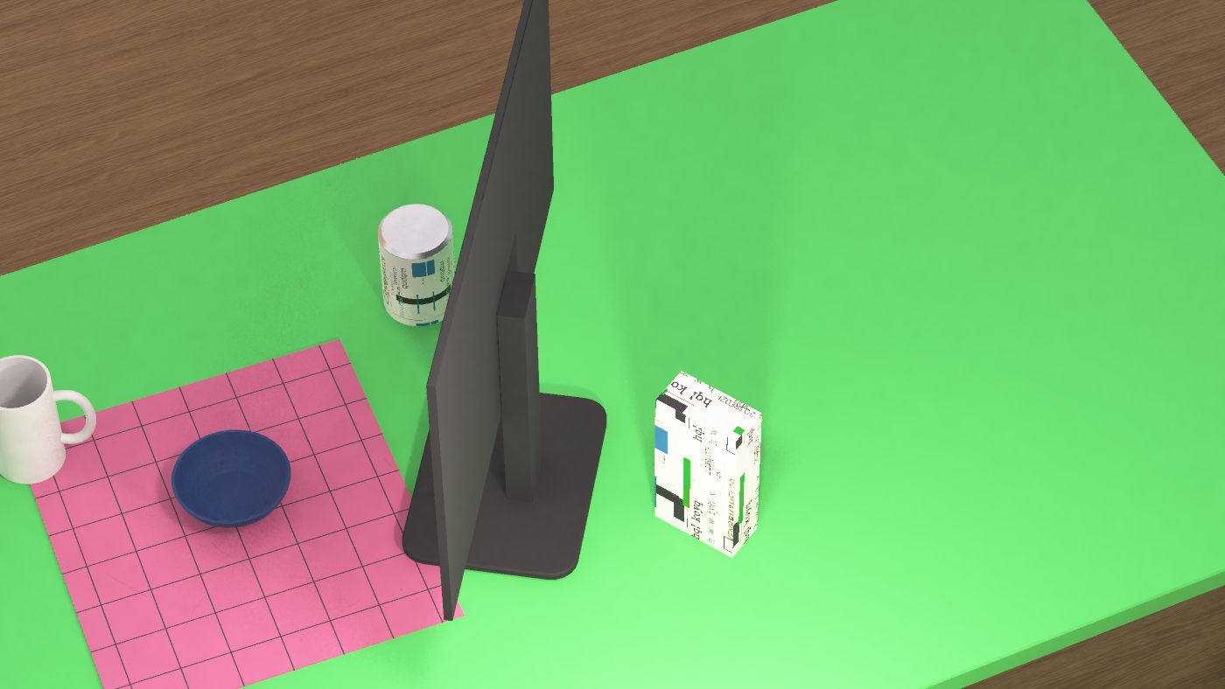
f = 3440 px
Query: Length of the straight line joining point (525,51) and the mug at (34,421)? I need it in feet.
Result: 2.0 feet
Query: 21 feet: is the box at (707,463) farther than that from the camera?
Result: No
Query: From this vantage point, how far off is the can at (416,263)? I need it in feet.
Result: 11.1 feet
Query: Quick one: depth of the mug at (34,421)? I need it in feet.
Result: 10.7 feet
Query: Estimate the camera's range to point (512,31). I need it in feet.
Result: 16.3 feet
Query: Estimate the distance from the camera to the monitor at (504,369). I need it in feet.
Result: 10.4 feet
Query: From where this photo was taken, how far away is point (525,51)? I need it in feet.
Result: 10.1 feet
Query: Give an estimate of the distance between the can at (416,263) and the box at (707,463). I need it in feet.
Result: 1.3 feet
